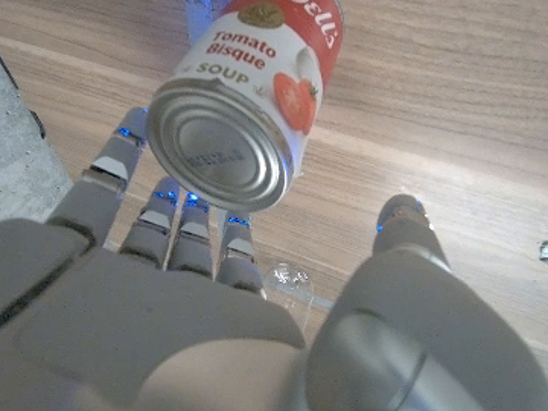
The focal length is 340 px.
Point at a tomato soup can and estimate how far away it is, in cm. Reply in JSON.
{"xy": [236, 102], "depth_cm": 11.5}
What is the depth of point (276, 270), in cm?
41.2
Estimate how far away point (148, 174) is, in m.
0.368
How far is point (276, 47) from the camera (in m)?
0.132
